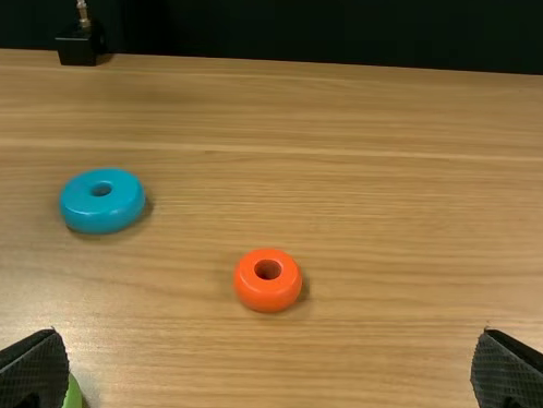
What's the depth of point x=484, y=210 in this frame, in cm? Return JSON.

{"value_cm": 36.2}

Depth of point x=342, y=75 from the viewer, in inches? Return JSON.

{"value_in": 22.4}

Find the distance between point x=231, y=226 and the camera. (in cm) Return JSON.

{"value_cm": 32.6}

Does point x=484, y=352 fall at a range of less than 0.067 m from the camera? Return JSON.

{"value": false}

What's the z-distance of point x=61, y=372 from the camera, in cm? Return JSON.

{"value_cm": 9.4}

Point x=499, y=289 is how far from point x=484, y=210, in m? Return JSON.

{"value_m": 0.090}

